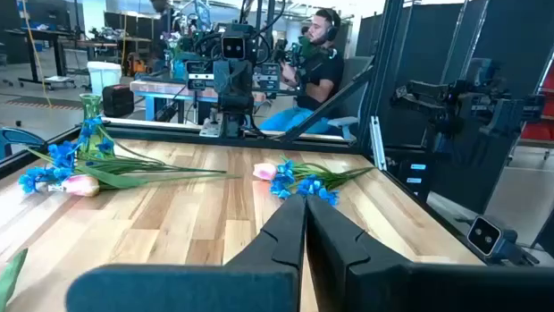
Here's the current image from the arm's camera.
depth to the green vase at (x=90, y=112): 51 centimeters
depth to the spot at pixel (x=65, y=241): 35 centimeters
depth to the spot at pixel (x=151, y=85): 170 centimeters
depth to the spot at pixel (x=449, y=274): 4 centimeters
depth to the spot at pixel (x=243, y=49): 57 centimeters
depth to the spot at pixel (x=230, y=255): 36 centimeters
